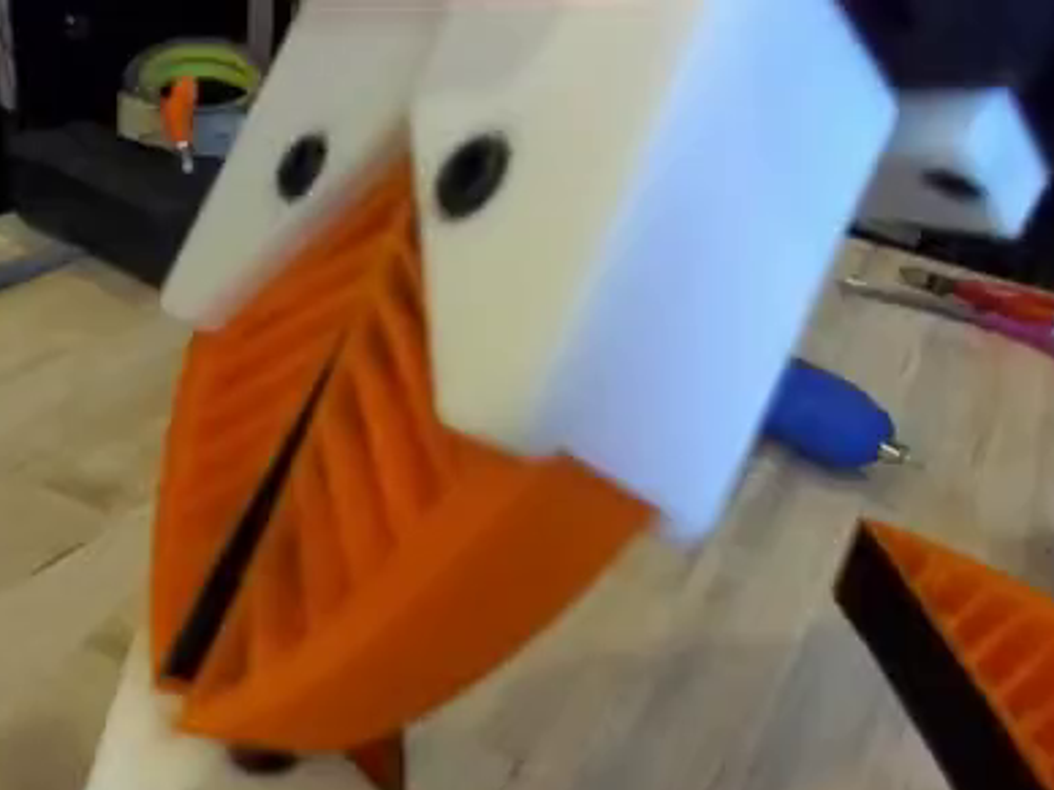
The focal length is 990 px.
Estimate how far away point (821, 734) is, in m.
0.39
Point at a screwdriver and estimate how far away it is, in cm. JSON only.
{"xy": [824, 422], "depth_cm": 54.1}
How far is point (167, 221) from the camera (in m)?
0.61
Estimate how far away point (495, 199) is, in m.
0.11
